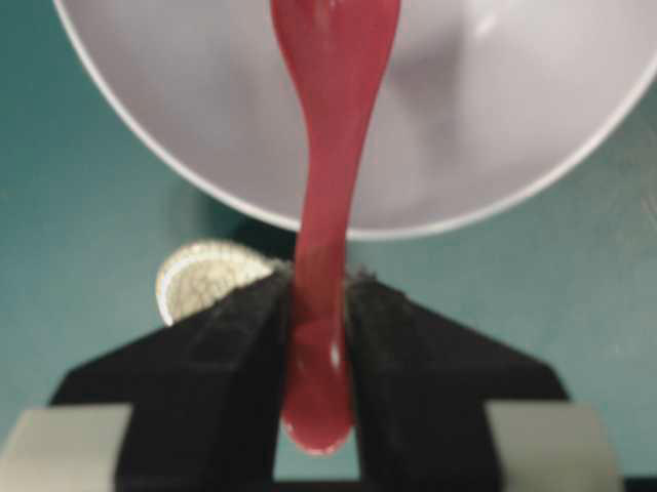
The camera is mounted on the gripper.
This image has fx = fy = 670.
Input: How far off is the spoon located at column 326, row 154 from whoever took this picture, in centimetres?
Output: 16.1 centimetres.
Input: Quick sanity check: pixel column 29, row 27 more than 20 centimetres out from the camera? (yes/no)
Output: Yes.
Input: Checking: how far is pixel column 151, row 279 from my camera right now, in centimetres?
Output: 30.1 centimetres.
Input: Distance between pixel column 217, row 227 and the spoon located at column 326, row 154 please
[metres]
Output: 0.126 metres.
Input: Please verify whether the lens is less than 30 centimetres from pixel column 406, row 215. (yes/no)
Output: Yes.
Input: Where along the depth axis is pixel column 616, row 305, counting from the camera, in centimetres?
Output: 25.7 centimetres.
